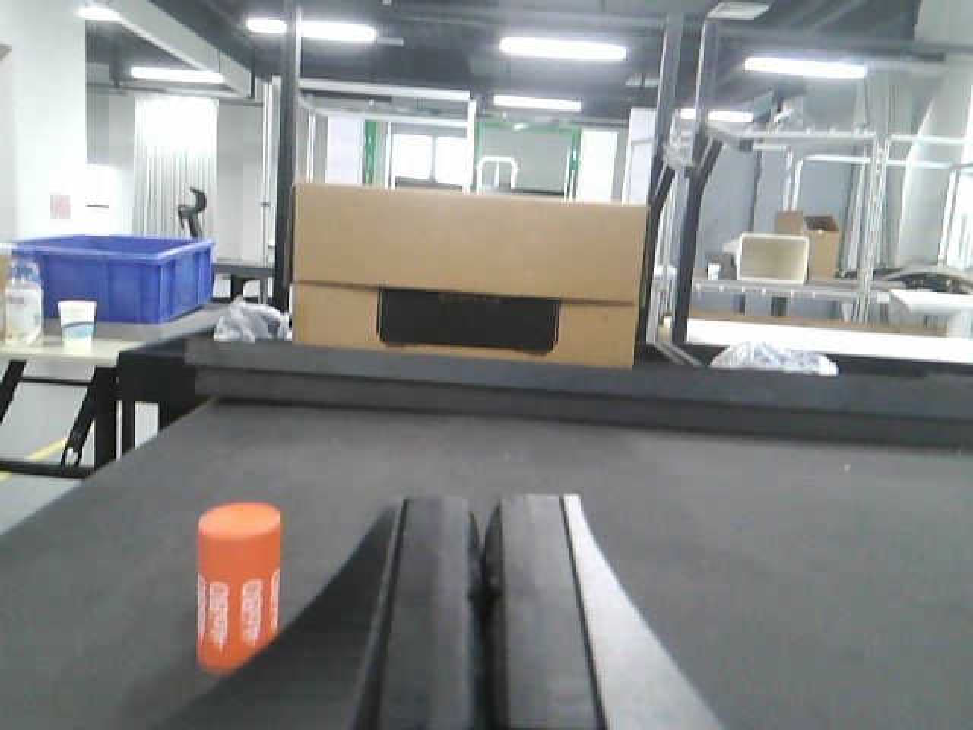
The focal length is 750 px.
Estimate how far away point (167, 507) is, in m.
0.64
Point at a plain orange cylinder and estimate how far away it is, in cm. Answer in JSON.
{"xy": [237, 551], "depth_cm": 40.7}
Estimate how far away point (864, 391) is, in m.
0.97
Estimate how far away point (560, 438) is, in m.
0.90
